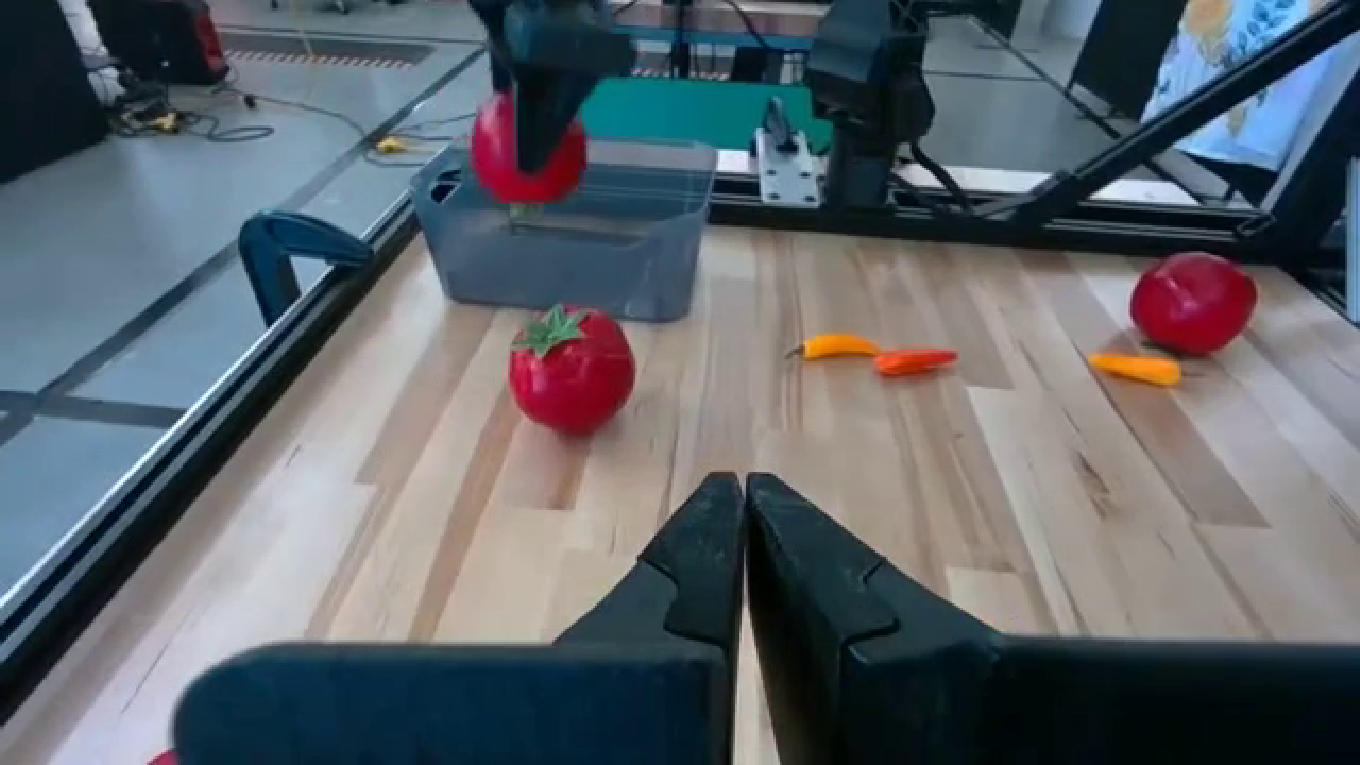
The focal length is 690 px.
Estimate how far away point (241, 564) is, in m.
0.306
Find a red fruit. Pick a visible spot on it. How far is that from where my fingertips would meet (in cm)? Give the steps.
Where the fingertips would meet: at (748, 508), depth ≈ 11.0 cm
Red fruit: at (1193, 304), depth ≈ 44.2 cm
Forward = object depth − fingertip depth = 44.2 − 11.0 = 33.2 cm
Right of the fingertips ≈ 32.0 cm
Down from the fingertips ≈ -7.3 cm
Straight-line distance = √(forward² + right² + down²) = √(33.2² + 32.0² + (-7.3)²) = 46.7 cm
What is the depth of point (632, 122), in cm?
145.4
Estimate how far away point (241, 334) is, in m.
1.940
